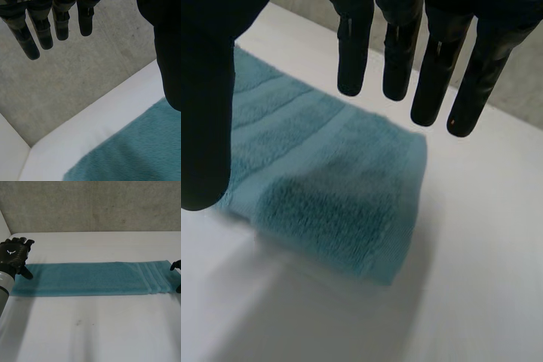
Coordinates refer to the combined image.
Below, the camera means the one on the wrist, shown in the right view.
Q1. How far off is the spot at pixel (261, 46) from whoever took this picture? Answer in inches.
A1. It's roughly 18.3 in from the lens.

Q2. How far from the camera would you say the spot at pixel (417, 286) is? Answer in inches.
A2. Its depth is about 9.9 in.

Q3. Check whether the distance from the camera to the spot at pixel (490, 233) exceeds 30 in.
A3. no

